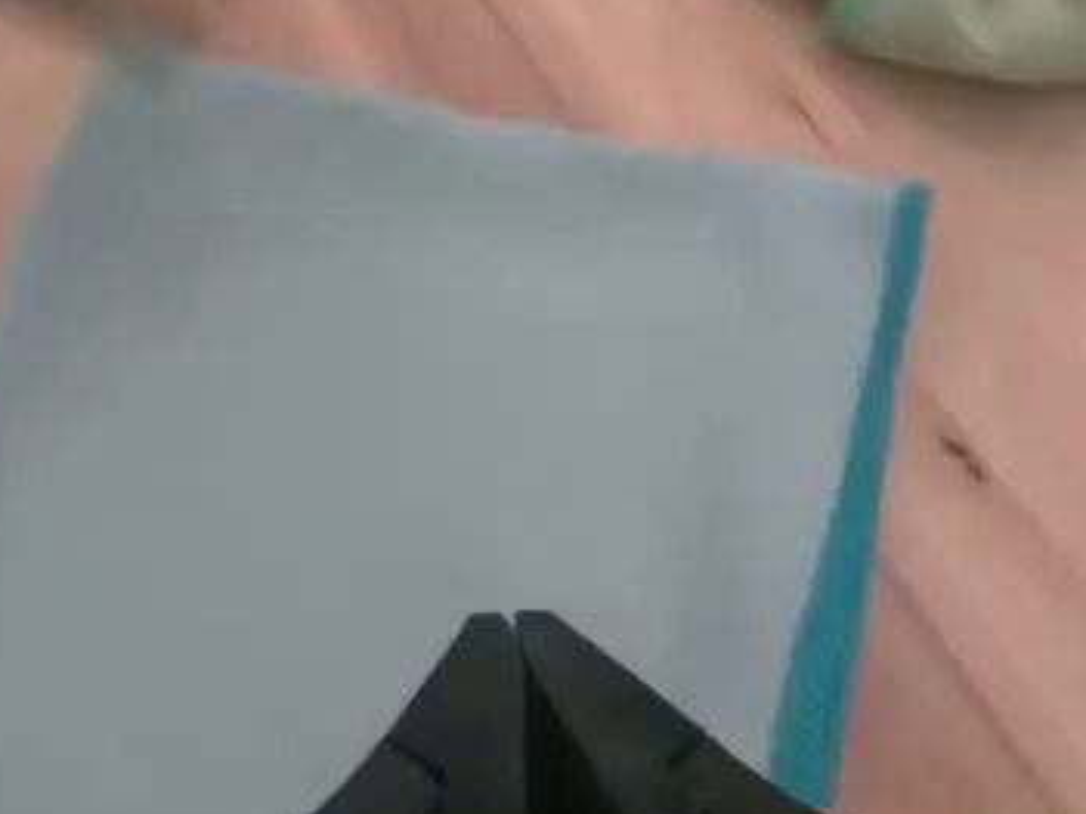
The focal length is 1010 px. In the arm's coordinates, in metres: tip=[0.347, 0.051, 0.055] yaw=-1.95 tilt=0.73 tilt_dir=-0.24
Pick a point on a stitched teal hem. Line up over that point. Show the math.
Stitched teal hem: at (809, 738)
Where the gripper would land: (513, 730)
Offset right in the image ≈ 0.050 m
Offset up in the image ≈ -0.003 m
Image right, in the arm's axes = (cos(yaw), sin(yaw)) = (cos(-1.95), sin(-1.95)) = (-0.370, -0.929)
Image up, in the arm's axes = (-sin(yaw), cos(yaw)) = (0.929, -0.370)
Move = offset right · image right + offset up · image up = 0.050 · (-0.370, -0.929) + (-0.003) · (0.929, -0.370) = (-0.021, -0.045) m
Goal = tip + move = (0.347, 0.051) + (-0.021, -0.045) = (0.326, 0.006) m
Distance to move = √((-0.021)² + (-0.045)²) = 0.050 m
Lined up before moving (within 0.02 m)? 0.050 ≥ 0.02, so no
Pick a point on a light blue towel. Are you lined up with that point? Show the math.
Light blue towel: at (422, 366)
Where the gripper would land: (513, 730)
Offset right in the image ≈ -0.016 m
Offset up in the image ≈ 0.071 m
Image right, in the arm's axes = (cos(yaw), sin(yaw)) = (cos(-1.95), sin(-1.95)) = (-0.370, -0.929)
Image up, in the arm's axes = (-sin(yaw), cos(yaw)) = (0.929, -0.370)
Move = offset right · image right + offset up · image up = -0.016 · (-0.370, -0.929) + 0.071 · (0.929, -0.370) = (0.072, -0.011) m
Goal = tip + move = (0.347, 0.051) + (0.072, -0.011) = (0.419, 0.040) m
Distance to move = √(0.072² + (-0.011)²) = 0.073 m
Lined up (within 0.02 m)? 0.073 ≥ 0.02, so no
